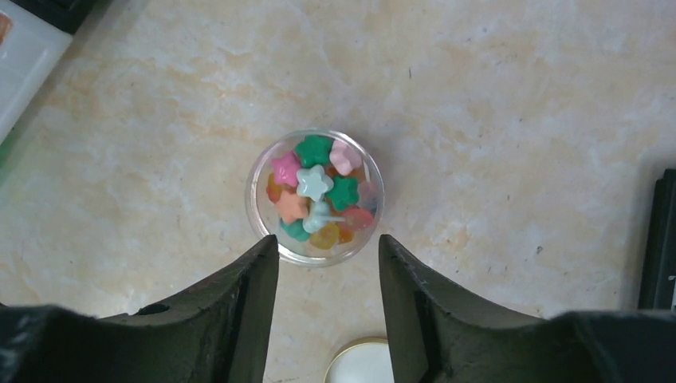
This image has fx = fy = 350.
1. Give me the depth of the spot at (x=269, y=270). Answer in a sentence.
The estimated depth of the spot at (x=269, y=270) from the camera is 12.1 centimetres.
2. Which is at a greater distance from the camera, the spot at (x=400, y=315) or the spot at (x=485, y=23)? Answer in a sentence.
From the camera's viewpoint, the farther of the spot at (x=400, y=315) and the spot at (x=485, y=23) is the spot at (x=485, y=23).
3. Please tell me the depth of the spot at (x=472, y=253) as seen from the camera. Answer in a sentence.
From where the picture was taken, the spot at (x=472, y=253) is about 25.4 centimetres away.
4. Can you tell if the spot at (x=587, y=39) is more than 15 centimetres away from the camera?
yes
